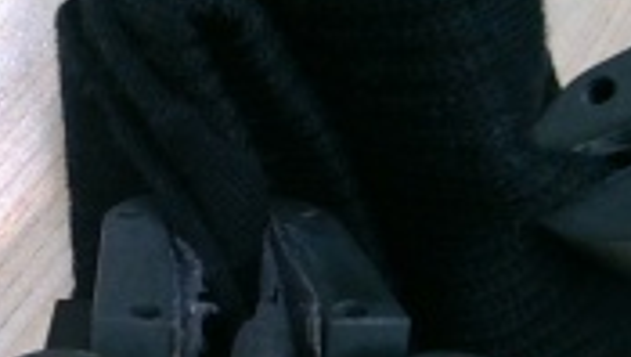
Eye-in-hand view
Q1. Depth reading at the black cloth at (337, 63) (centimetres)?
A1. 9.2 cm

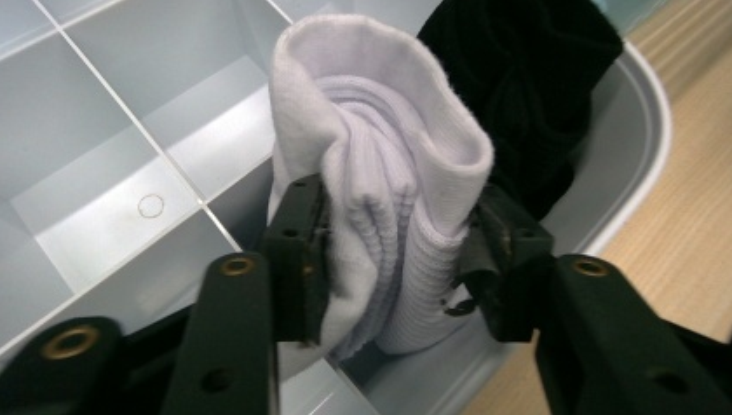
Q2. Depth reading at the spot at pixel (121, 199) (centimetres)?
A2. 16.1 cm

